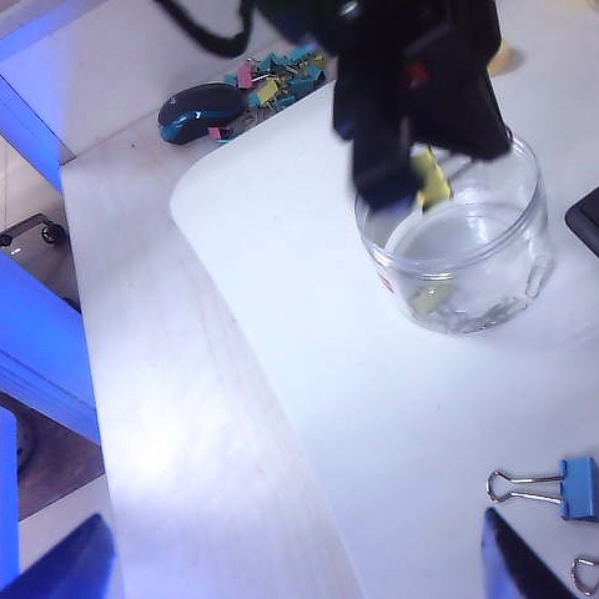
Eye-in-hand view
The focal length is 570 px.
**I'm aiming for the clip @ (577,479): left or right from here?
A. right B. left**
A

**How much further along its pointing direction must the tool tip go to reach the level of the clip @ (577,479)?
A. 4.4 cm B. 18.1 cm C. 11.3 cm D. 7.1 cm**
C

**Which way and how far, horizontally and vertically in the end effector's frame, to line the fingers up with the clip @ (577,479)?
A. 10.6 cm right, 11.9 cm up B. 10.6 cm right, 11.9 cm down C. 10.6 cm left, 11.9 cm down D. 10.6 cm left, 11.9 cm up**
B

